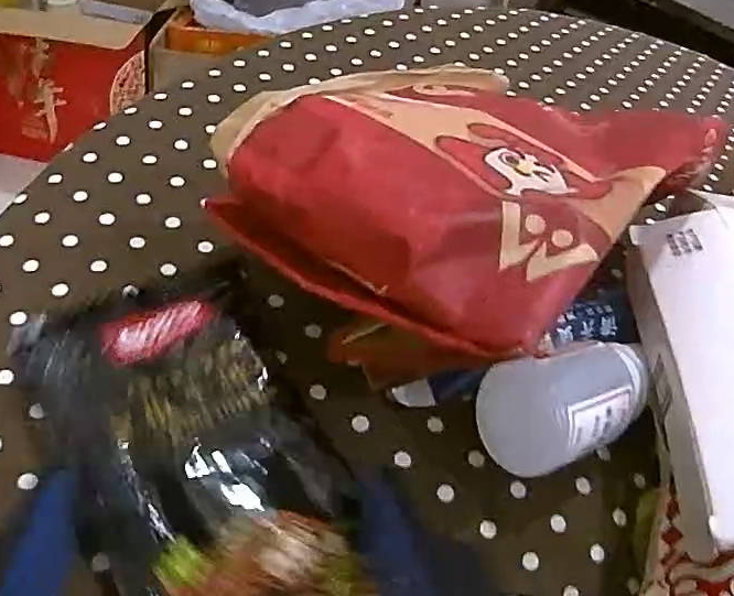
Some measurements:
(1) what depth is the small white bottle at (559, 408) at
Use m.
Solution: 0.126 m.
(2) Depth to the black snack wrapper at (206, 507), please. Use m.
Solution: 0.110 m.
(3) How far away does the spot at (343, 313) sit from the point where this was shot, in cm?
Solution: 15.7 cm.
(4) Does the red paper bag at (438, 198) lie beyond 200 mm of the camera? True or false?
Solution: False.
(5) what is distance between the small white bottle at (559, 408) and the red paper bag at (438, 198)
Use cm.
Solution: 4.7 cm.
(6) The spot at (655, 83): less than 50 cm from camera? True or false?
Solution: True.
